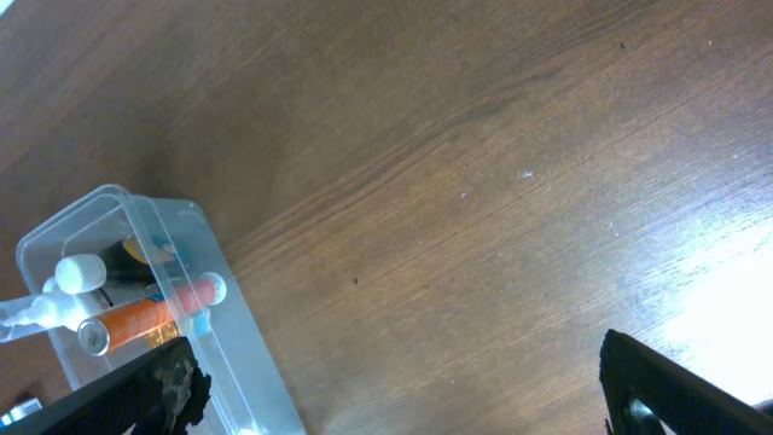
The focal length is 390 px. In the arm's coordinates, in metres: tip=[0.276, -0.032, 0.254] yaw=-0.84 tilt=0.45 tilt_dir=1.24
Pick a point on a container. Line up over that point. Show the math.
Container: pixel (114, 215)
Spot straight below the gripper: (451, 244)
Error right in the picture ≈ -0.291 m
Error up in the picture ≈ 0.023 m
Picture right, in the arm's axes = (cos(yaw), sin(yaw)) = (cos(-0.84), sin(-0.84)) = (0.667, -0.745)
Picture up, in the arm's axes = (-sin(yaw), cos(yaw)) = (0.745, 0.667)
Move = error right * picture right + error up * picture up = -0.291 * (0.667, -0.745) + 0.023 * (0.745, 0.667) = (-0.177, 0.232) m
Goal = tip + move = (0.276, -0.032) + (-0.177, 0.232) = (0.099, 0.200) m
Distance to move = sqrt((-0.177)^2 + 0.232^2) = 0.292 m
Lined up before moving (within 0.02 m)? 0.292 >= 0.02, so no
